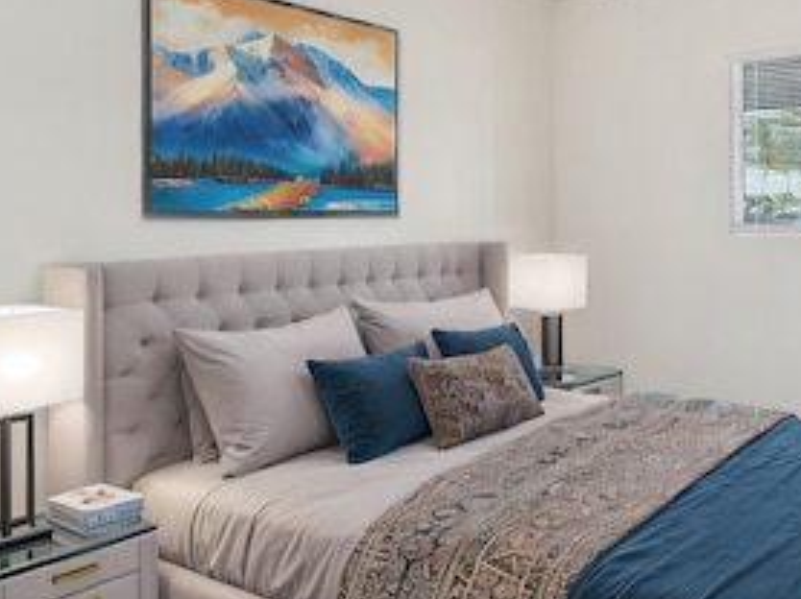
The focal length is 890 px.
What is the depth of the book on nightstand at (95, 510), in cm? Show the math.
Edge pixels: (45, 514), (145, 506)
Actual size ~ 27.7 cm
Size in pixels = sqrt((145 - 45)**2 + (514 - 506)**2) = 100 px
Distance = focal length * actual size / size in pixels = 890 * 27.7 / 100 = 246.5 cm
